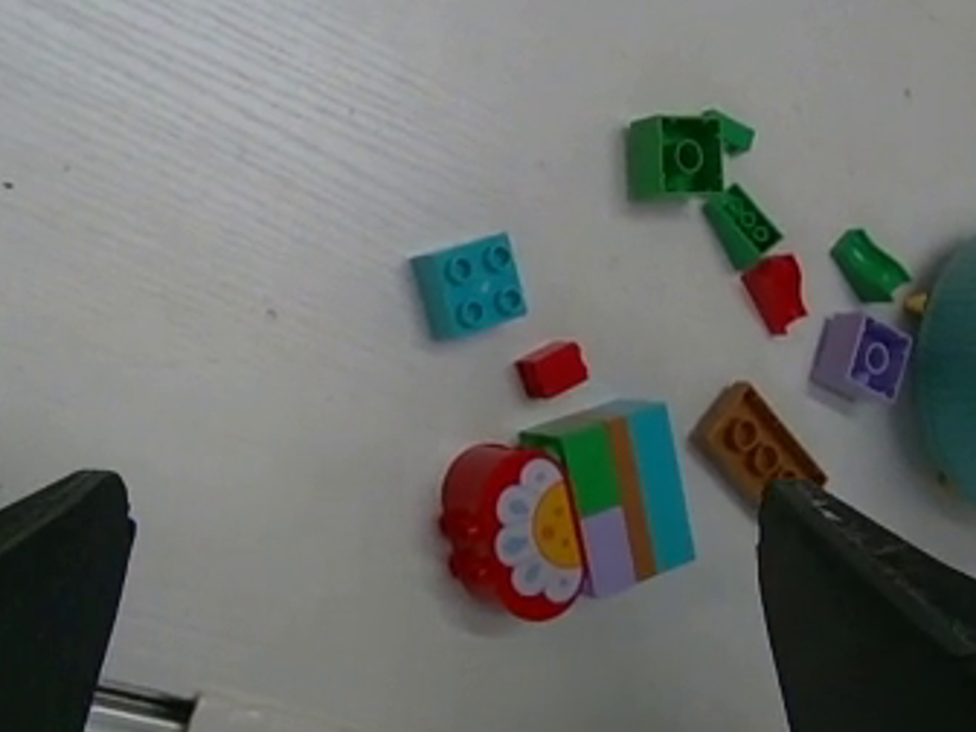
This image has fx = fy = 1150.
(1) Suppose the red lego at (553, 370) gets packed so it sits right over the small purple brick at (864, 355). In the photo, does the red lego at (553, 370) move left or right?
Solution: Right
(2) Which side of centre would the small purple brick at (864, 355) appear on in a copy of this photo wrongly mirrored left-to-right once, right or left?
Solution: Left
